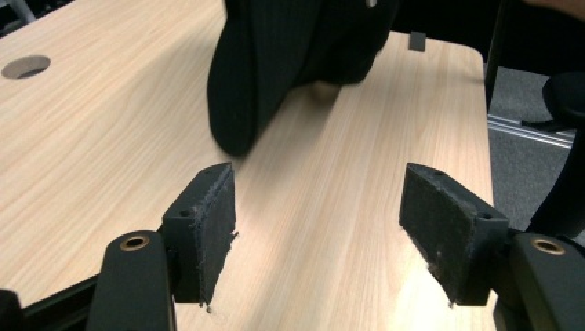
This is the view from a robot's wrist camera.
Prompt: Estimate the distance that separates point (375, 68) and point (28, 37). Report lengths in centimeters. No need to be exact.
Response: About 45 cm.

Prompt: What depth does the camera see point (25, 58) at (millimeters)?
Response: About 359 mm.

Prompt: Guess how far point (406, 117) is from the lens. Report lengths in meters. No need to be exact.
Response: About 0.31 m.

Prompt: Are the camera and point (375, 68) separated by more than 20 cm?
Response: Yes.

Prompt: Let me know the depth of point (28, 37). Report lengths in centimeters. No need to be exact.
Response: About 39 cm.

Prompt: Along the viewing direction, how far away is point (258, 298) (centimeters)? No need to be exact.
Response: About 20 cm.

